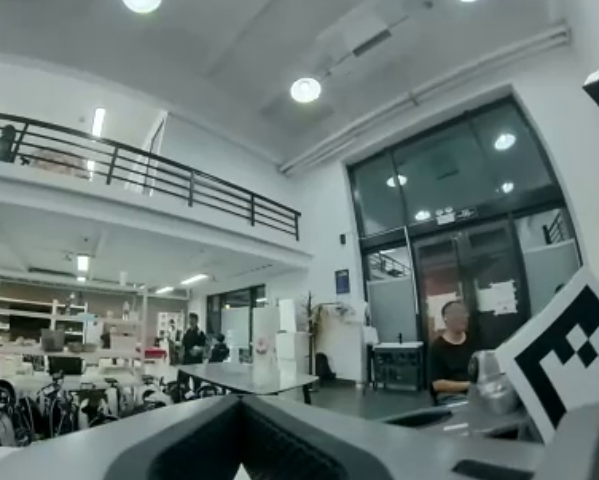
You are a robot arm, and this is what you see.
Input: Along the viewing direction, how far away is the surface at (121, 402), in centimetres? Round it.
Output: 160 centimetres
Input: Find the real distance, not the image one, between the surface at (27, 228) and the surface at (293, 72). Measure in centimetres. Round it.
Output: 523 centimetres
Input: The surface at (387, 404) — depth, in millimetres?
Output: 2903 millimetres
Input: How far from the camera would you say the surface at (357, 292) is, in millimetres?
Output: 4261 millimetres
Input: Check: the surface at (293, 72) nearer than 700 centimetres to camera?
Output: yes
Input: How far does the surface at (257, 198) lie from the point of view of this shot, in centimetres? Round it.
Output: 482 centimetres
